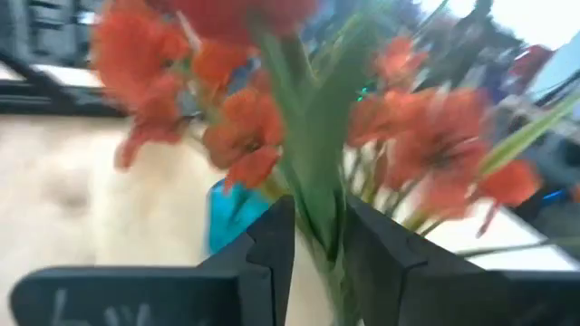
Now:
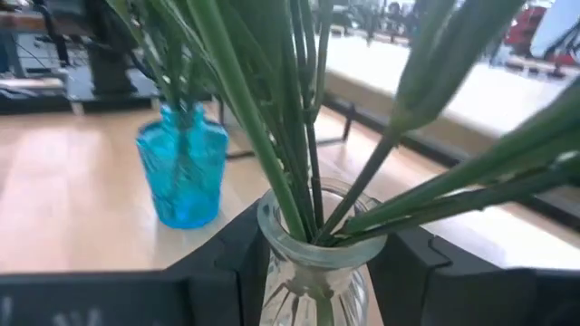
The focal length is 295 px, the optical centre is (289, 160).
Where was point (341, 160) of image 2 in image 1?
hidden
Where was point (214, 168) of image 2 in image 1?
hidden
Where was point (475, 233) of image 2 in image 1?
hidden
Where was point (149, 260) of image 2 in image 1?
hidden
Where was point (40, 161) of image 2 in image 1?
[110, 176]
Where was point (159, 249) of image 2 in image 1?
hidden
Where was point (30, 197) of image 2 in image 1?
[110, 214]
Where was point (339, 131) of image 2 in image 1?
hidden
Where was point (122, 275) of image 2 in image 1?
on the gripper
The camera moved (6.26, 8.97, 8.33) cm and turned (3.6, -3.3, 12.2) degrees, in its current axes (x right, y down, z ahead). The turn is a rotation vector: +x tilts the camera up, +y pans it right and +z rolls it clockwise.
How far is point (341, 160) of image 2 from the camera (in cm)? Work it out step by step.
Same point in image 1: hidden, so can't triangulate
Depth by eye ≈ 38.9 cm
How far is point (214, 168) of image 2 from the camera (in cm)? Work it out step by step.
Same point in image 1: hidden, so can't triangulate
Depth by eye ≈ 23.8 cm
